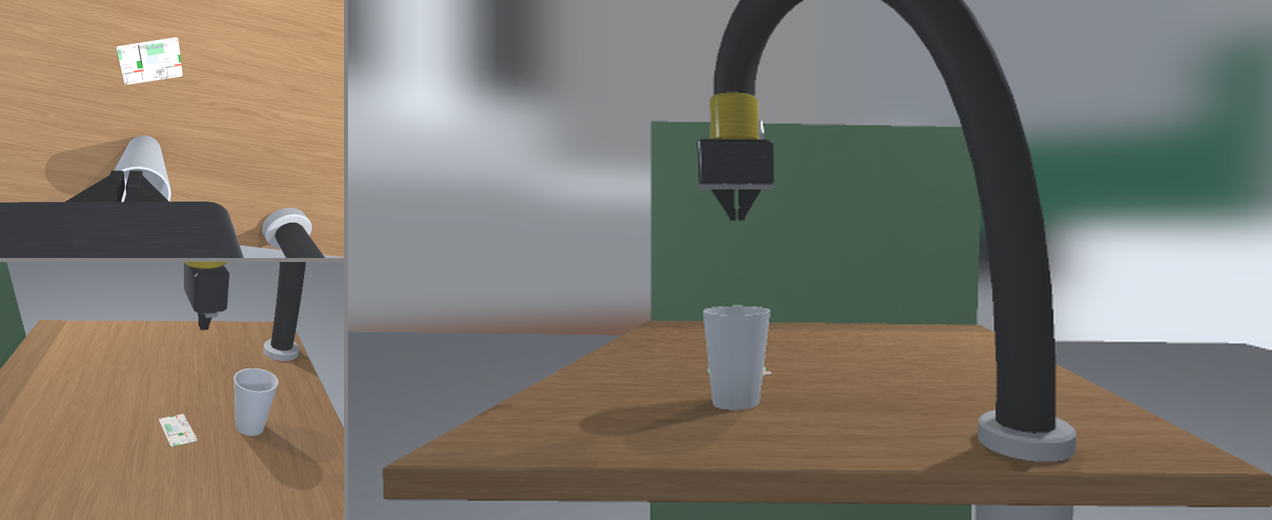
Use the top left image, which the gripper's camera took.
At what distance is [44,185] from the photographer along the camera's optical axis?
406 mm

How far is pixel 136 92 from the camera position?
0.35 meters

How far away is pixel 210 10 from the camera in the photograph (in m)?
0.31

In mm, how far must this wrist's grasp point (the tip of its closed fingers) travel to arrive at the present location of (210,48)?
247

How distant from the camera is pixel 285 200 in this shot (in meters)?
0.45

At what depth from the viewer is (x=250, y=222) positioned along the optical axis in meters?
0.46

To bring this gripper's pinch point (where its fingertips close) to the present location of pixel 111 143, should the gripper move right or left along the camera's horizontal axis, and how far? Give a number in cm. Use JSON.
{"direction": "left", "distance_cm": 6.9}

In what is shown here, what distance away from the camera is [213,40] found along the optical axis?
0.33 meters

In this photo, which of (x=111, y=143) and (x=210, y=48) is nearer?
(x=210, y=48)

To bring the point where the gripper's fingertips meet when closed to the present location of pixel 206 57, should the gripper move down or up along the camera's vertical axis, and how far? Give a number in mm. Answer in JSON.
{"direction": "up", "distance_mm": 133}

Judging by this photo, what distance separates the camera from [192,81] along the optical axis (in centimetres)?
34.7

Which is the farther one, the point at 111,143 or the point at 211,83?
the point at 111,143

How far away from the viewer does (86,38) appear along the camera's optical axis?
0.32 meters

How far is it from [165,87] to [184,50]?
5.8 centimetres

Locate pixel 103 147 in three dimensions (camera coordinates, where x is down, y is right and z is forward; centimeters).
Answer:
(3.0, -11.1, 38.3)

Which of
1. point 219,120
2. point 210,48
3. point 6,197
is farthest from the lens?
point 6,197

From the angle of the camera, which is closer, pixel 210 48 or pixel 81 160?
pixel 210 48

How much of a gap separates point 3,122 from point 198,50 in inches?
12.28

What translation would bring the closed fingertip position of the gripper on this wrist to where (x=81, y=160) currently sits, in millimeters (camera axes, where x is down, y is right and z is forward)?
(21, -122, 243)

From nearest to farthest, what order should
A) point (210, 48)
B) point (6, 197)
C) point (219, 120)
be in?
point (210, 48) → point (219, 120) → point (6, 197)

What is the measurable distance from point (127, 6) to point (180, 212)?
0.971 ft

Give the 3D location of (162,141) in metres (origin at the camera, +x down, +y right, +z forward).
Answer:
(0.020, -0.015, 0.383)

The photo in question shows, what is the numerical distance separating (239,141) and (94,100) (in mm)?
240

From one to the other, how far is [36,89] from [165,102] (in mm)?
188

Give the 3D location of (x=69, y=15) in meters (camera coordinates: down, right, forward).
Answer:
(-0.148, -0.133, 0.305)

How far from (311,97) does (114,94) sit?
11.97 inches

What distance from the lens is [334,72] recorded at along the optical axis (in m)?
0.35
